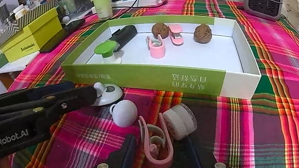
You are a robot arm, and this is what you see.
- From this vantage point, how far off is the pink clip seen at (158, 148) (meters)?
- 0.111m
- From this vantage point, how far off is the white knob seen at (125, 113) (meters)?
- 0.132m
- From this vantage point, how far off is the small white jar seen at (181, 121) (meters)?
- 0.112m
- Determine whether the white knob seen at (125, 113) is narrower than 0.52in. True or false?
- false
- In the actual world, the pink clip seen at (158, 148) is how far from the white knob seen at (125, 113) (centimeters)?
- 4.4cm
